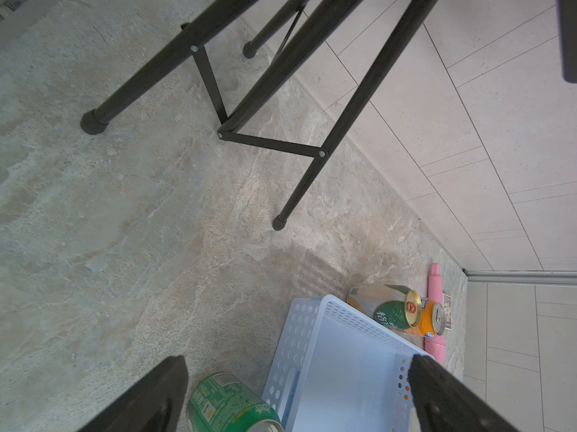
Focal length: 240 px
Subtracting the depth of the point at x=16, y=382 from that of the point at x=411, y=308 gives seventeen centimetres.
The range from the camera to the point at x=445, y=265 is seventy-two centimetres.
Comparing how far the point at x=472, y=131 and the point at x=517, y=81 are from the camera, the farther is the point at x=472, y=131.
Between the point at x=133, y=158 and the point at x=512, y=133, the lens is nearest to the point at x=133, y=158.
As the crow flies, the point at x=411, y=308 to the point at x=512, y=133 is thirty-four centimetres.
